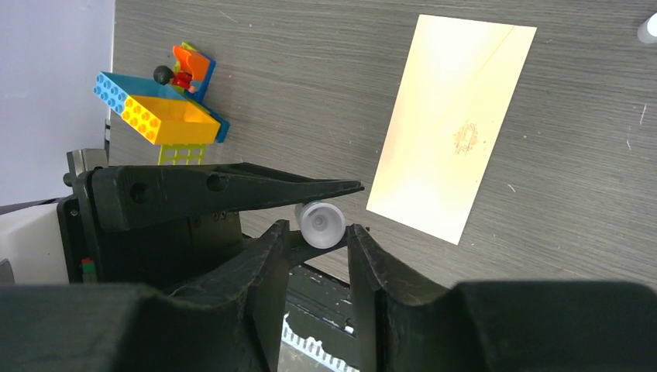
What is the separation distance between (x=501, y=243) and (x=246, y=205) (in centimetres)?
29.2

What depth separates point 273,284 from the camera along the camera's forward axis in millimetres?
88

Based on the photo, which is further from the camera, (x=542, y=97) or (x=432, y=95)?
(x=432, y=95)

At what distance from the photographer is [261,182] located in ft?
0.509

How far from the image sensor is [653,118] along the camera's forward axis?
27.4 cm

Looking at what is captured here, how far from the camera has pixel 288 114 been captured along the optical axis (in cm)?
43.3

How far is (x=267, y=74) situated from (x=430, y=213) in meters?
0.270

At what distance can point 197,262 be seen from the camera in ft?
0.539

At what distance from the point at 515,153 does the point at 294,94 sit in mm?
260

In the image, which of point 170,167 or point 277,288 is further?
point 170,167

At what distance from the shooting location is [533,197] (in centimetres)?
32.2

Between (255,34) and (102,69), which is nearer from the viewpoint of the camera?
(255,34)

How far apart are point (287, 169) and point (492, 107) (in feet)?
0.827

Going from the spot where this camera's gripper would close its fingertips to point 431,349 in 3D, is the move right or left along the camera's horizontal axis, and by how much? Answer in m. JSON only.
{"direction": "right", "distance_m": 0.016}

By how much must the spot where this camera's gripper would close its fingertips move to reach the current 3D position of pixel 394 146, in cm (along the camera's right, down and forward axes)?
(8.2, -6.7, 22.7)

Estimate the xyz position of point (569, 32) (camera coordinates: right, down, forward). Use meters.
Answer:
(0.215, -0.138, 0.290)

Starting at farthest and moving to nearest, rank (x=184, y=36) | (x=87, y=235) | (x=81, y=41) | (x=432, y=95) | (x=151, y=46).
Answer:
(x=81, y=41)
(x=151, y=46)
(x=184, y=36)
(x=432, y=95)
(x=87, y=235)

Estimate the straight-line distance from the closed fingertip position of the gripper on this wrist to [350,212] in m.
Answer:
0.267

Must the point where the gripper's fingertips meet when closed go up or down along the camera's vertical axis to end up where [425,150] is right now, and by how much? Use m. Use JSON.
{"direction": "up", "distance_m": 0.061}

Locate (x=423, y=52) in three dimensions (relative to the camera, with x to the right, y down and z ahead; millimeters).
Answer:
(103, -144, 347)

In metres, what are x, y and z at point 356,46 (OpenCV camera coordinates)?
(0.036, -0.163, 0.379)

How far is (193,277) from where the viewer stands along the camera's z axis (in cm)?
15.9

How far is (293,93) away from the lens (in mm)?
426

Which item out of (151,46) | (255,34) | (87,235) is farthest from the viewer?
(151,46)

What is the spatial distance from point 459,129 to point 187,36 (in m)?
0.408

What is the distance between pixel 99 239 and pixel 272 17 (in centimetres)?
38.7

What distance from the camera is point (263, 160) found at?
1.522 feet
